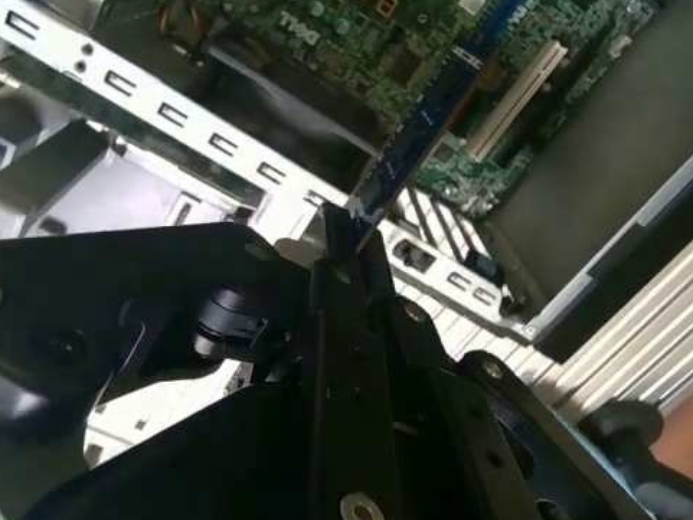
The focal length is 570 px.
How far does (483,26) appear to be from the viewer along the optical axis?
1.172 feet

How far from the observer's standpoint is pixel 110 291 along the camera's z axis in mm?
82

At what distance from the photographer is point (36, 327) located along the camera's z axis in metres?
0.07

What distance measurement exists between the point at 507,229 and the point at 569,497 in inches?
12.27

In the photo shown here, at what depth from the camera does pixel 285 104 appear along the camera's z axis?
236mm

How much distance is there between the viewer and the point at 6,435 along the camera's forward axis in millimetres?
66

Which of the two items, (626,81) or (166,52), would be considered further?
(626,81)

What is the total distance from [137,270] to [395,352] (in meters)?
0.05

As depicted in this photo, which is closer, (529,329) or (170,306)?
(170,306)

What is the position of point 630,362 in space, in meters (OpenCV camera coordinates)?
(0.250, 0.090, 0.509)

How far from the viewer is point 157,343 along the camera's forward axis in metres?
0.10

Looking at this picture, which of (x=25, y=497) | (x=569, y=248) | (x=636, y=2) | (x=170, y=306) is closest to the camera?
(x=25, y=497)

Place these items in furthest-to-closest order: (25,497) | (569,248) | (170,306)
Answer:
(569,248) > (170,306) > (25,497)

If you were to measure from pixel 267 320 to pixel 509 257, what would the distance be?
0.946 ft

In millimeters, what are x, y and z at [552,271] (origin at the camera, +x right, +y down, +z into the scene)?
(116, 7, 326)

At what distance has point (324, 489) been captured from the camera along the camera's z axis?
64 millimetres

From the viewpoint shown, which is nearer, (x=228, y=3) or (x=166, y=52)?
(x=166, y=52)

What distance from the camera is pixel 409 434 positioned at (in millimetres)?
91

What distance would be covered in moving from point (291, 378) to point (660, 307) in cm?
47.5

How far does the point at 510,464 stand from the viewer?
0.08m

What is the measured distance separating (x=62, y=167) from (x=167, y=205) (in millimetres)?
89

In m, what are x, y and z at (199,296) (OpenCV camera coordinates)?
(-0.026, 0.006, 0.098)

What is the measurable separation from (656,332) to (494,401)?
0.46m
